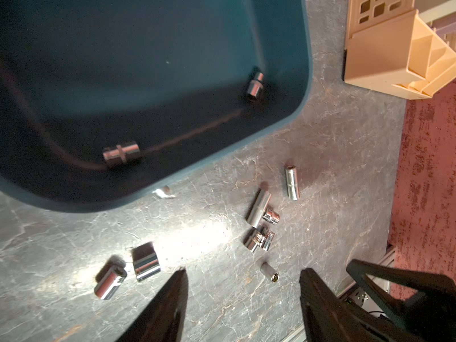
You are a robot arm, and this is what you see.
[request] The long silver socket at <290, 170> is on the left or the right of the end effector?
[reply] I'm going with right.
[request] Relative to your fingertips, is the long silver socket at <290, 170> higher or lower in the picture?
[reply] The long silver socket at <290, 170> is higher in the picture.
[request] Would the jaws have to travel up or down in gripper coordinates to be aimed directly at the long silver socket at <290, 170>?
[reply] Move the gripper down.
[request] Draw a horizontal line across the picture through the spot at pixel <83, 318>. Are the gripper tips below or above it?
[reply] The gripper tips appear above the spot at pixel <83, 318> in the picture.
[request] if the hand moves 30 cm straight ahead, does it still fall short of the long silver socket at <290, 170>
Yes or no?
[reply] no
